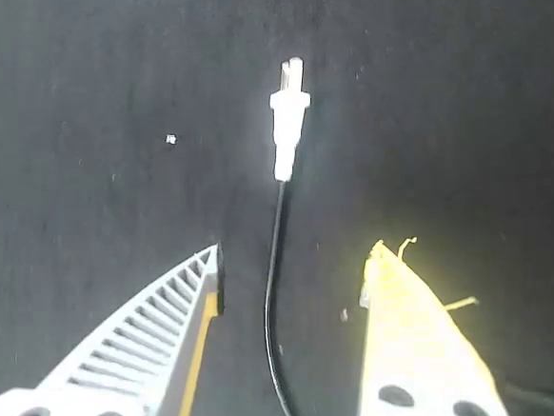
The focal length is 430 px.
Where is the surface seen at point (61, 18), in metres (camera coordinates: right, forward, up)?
(-0.126, 0.248, 0.110)

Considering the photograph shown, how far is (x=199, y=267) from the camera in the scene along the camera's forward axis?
11.6cm

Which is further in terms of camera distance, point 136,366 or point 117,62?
point 117,62

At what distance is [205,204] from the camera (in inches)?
8.35

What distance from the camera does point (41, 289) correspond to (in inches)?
9.46

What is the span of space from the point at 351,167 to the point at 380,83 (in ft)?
0.132

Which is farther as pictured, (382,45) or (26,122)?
(26,122)

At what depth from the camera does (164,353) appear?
0.087 metres

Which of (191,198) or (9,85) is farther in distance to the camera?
(9,85)

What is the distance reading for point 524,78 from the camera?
186mm

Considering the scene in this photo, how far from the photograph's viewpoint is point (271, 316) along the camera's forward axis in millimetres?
202

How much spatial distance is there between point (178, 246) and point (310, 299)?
0.071 meters

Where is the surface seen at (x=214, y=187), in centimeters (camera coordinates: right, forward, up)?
(-3.1, 21.1, 1.0)

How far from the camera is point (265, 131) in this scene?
0.207 m

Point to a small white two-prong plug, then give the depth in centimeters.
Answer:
[288,120], 18.6 centimeters

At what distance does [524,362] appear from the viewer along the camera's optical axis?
18.2cm

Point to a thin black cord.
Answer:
(269, 290)

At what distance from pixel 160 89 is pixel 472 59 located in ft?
0.497

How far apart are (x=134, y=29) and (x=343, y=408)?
21.8 centimetres
